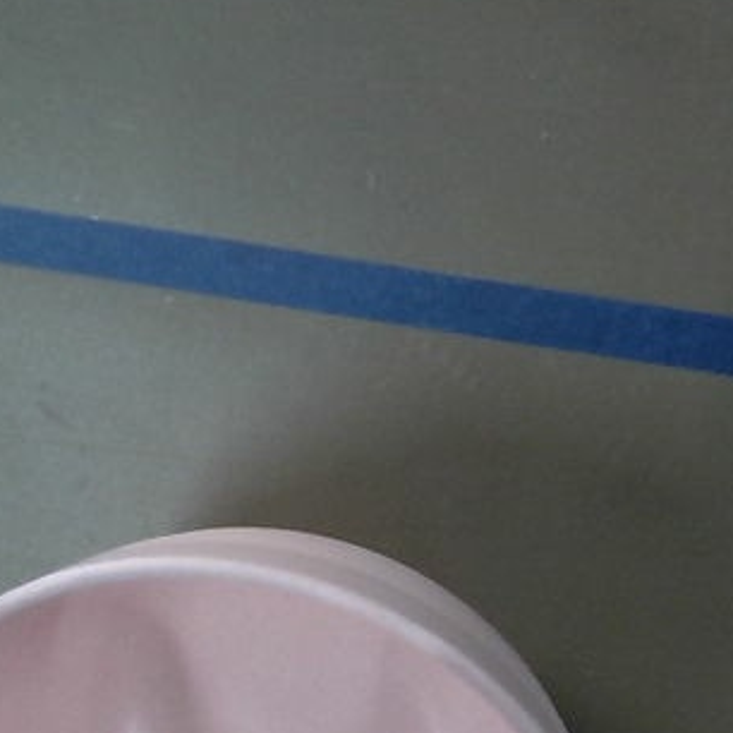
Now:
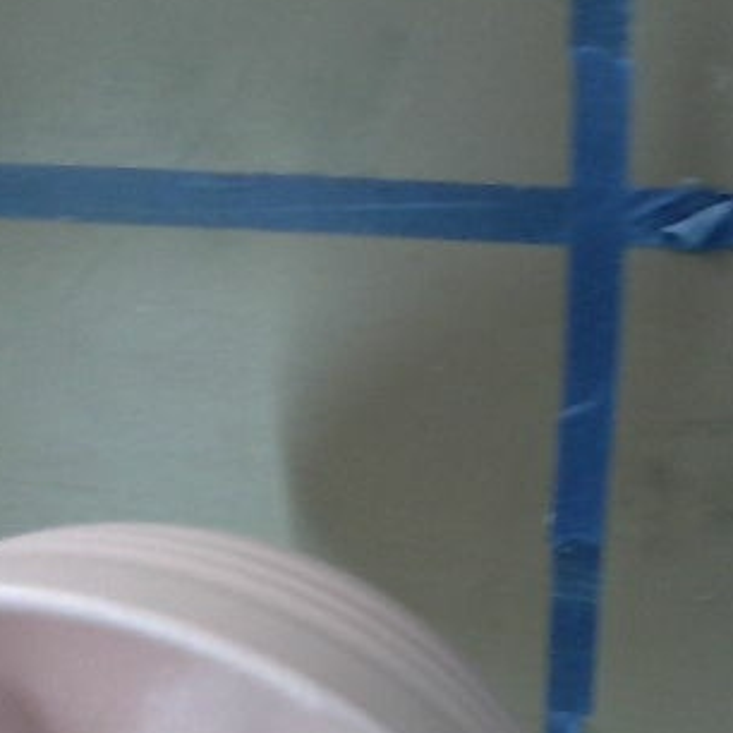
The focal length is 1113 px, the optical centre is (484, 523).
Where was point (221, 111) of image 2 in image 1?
out of view
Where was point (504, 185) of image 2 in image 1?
out of view
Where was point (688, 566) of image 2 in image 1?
out of view
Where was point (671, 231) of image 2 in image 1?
out of view
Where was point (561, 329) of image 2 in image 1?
out of view
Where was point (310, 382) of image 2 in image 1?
out of view
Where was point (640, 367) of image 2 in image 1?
out of view
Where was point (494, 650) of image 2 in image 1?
out of view
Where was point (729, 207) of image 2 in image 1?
out of view
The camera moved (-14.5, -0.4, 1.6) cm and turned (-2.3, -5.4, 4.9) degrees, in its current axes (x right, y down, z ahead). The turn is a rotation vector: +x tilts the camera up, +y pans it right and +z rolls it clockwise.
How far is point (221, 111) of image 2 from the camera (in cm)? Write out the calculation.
Match in image 1: out of view, so can't triangulate
Depth by eye ≈ 19.2 cm
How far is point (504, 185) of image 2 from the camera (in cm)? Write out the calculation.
Match in image 1: out of view, so can't triangulate
Depth by eye ≈ 18.9 cm
